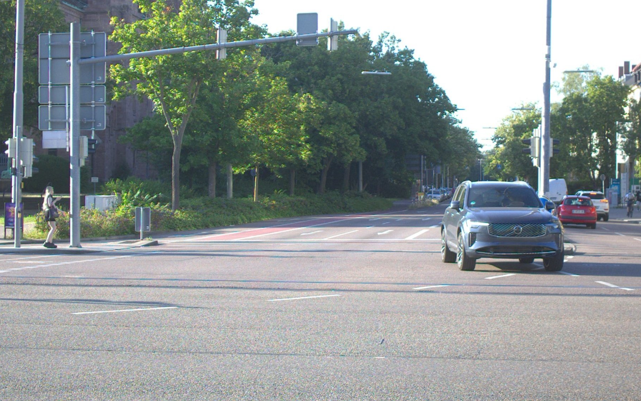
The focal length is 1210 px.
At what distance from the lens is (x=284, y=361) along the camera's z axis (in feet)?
33.8

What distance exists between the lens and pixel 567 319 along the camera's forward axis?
14.3m

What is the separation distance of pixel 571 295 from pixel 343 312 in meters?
4.93

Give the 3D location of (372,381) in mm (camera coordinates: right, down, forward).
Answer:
(399, 1364, 9238)

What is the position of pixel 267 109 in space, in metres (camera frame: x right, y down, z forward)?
(-2.88, -4.89, 65.59)

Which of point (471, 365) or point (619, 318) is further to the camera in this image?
point (619, 318)

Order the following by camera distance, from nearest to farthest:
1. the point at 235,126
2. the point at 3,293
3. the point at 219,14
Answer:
the point at 3,293 → the point at 219,14 → the point at 235,126

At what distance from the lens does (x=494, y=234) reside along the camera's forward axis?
2289 centimetres

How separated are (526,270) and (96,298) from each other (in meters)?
9.84

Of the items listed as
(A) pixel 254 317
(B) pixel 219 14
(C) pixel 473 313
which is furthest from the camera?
(B) pixel 219 14

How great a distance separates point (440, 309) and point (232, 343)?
4515 mm

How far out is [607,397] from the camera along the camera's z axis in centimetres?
870

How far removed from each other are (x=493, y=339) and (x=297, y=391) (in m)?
3.74

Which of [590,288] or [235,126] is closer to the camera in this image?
[590,288]

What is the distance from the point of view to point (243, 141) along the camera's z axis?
212 ft

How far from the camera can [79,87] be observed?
35.1 metres

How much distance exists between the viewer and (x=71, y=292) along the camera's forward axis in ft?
57.0

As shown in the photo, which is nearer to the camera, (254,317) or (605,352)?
(605,352)

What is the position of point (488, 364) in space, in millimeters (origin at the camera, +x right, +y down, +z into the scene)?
(1410, 1366, 10200)

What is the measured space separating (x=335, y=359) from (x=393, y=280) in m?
10.2

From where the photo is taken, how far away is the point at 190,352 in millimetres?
10737

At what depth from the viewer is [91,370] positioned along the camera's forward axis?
385 inches

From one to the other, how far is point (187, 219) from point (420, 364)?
44.2m
